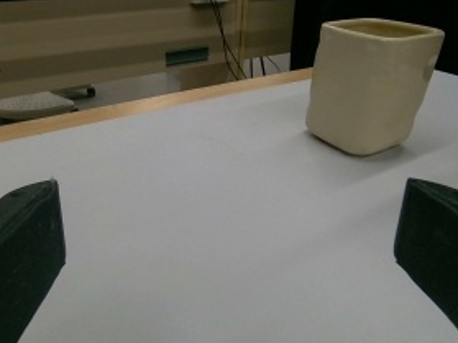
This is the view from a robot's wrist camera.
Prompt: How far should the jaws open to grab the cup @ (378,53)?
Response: 9.7 cm

